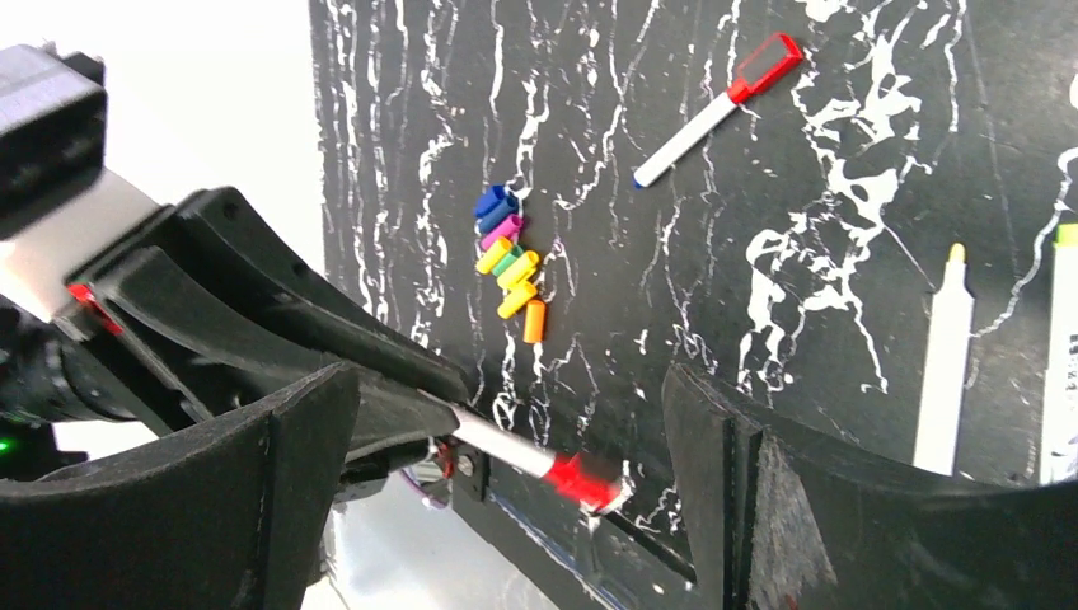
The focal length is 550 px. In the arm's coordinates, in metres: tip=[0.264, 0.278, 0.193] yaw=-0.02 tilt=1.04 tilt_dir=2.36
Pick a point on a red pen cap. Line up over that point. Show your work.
Red pen cap: pixel (773, 60)
Where the gripper would land: (803, 290)
Error right in the picture: about -0.019 m
Error up in the picture: about 0.103 m
Picture right, in the arm's axes = (cos(yaw), sin(yaw)) = (cos(-0.02), sin(-0.02)) = (1.000, -0.020)
Picture up, in the arm's axes = (-sin(yaw), cos(yaw)) = (0.020, 1.000)
Move = error right * picture right + error up * picture up = -0.019 * (1.000, -0.020) + 0.103 * (0.020, 1.000) = (-0.017, 0.103) m
New position = tip + move = (0.264, 0.278) + (-0.017, 0.103) = (0.247, 0.381) m
Length of the move = sqrt((-0.017)^2 + 0.103^2) = 0.104 m
Already lined up (within 0.02 m)? 0.104 >= 0.02, so no
